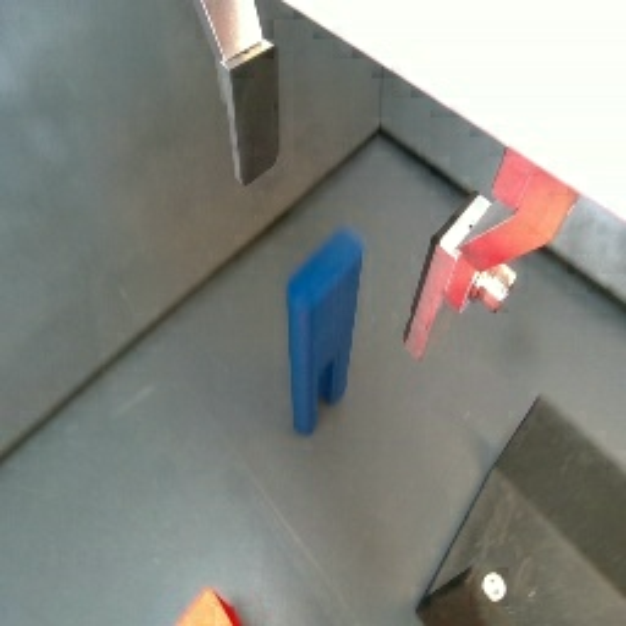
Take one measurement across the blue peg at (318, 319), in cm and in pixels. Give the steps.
Actual size ≈ 10.0 cm
Edges: (305, 434), (328, 240)
Size in pixels = sqrt((328 - 305)^2 + (434 - 240)^2) = 195 px
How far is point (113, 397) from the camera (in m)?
0.25
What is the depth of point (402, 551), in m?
0.21
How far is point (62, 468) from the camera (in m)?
0.23
